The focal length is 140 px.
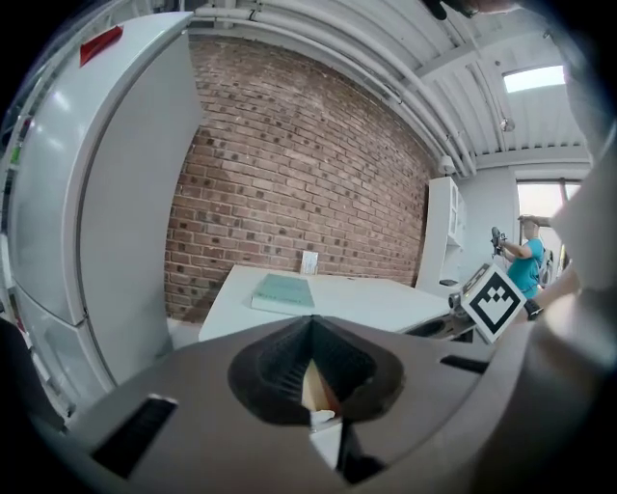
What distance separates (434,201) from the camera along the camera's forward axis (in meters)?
1.260

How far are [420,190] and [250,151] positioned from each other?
5.629 feet

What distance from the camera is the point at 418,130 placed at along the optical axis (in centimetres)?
125.1

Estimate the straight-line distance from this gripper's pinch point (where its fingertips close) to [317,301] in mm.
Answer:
392

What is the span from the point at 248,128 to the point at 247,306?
899 millimetres

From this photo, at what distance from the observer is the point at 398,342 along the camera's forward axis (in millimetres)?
61

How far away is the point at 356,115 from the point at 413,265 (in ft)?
5.123

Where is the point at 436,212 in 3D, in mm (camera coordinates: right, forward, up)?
(1353, 1240, 371)

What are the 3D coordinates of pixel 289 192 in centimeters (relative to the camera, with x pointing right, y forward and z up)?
(-11.3, 79.7, 31.5)

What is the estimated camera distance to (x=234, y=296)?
0.383 m

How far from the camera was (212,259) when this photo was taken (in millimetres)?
673

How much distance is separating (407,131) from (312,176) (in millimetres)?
1450

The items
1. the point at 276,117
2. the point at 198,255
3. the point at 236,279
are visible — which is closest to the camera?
the point at 236,279

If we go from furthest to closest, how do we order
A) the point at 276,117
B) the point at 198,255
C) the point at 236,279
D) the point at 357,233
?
the point at 357,233 > the point at 276,117 > the point at 198,255 > the point at 236,279

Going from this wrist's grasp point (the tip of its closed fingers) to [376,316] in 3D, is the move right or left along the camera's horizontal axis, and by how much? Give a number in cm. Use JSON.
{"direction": "right", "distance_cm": 21.0}

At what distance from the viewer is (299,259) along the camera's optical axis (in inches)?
34.09

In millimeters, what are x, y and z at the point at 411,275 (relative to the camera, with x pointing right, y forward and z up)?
(1118, 1394, -309)

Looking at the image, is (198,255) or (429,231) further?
(429,231)

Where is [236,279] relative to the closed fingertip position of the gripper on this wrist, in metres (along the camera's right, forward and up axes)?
(-0.292, 0.415, -0.071)

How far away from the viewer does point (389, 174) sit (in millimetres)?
1109

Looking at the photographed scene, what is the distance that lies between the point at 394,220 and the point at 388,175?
40.6 cm

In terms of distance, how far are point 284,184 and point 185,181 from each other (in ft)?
1.754

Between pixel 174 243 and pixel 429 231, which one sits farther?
pixel 429 231

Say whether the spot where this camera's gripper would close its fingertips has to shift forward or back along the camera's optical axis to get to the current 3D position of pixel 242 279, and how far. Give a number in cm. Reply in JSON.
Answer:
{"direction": "forward", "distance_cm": 42.7}

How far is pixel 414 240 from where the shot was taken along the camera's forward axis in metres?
1.349

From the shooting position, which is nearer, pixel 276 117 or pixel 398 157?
pixel 276 117

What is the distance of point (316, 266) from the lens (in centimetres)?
85.1
